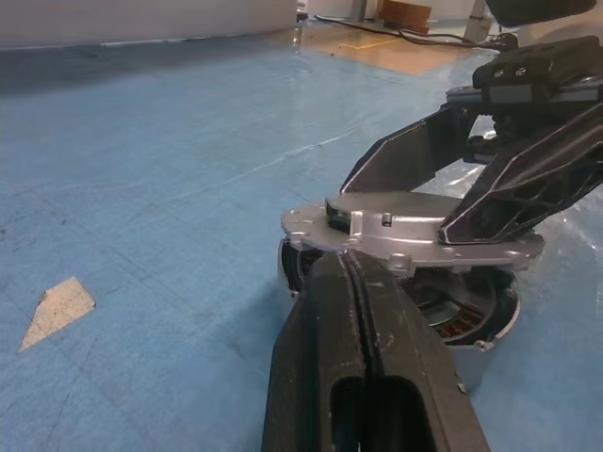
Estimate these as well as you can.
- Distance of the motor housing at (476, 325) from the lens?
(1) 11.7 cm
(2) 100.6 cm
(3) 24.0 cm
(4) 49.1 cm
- (1) 11.7 cm
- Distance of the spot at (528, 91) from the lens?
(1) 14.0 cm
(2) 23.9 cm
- (1) 14.0 cm
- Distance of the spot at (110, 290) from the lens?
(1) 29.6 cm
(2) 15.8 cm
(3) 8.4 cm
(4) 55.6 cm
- (2) 15.8 cm
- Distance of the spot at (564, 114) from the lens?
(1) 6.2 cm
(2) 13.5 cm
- (2) 13.5 cm
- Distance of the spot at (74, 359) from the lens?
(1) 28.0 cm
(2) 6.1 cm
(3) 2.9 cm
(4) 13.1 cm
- (4) 13.1 cm
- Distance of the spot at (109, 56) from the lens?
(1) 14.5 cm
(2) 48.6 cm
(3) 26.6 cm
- (2) 48.6 cm
